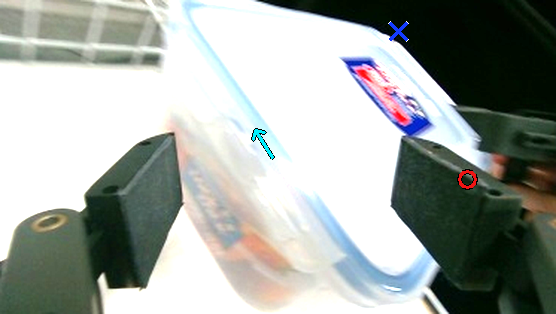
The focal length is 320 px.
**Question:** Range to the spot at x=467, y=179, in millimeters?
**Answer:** The spot at x=467, y=179 sits about 82 mm away.

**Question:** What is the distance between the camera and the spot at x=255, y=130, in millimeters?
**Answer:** Its depth is about 99 mm.

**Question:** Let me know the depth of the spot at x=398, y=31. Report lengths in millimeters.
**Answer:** 1238 mm, roughly.

